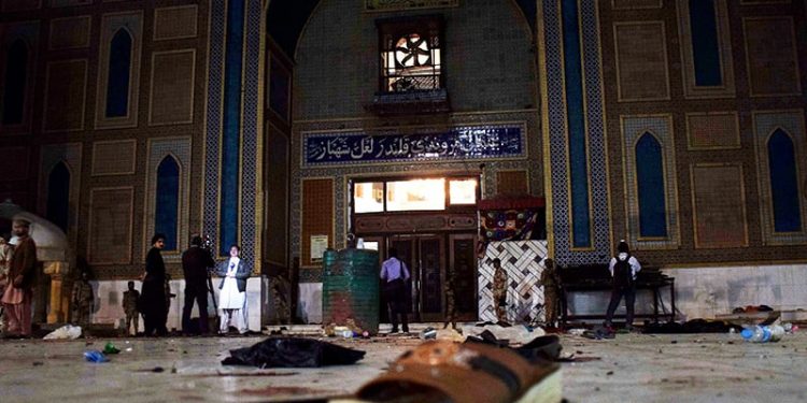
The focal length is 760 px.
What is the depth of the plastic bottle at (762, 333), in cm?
623.0
